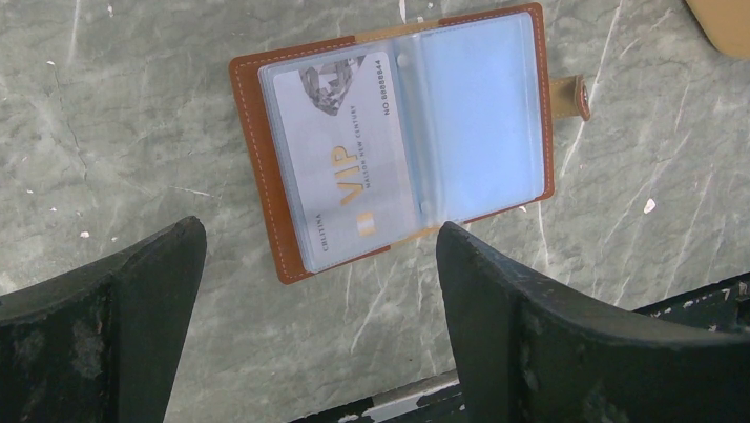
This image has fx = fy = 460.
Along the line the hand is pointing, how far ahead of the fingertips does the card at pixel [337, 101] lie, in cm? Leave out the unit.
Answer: 6.7
